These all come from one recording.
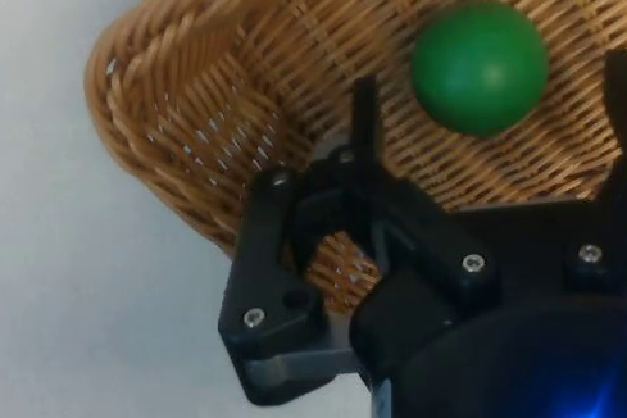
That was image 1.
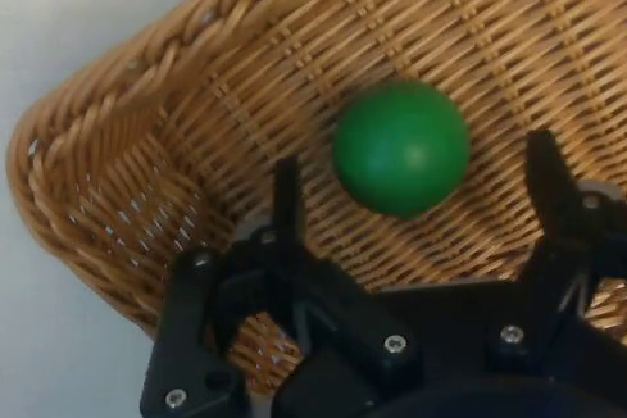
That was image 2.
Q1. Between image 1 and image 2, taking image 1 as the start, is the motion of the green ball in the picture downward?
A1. yes

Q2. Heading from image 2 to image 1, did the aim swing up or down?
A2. down

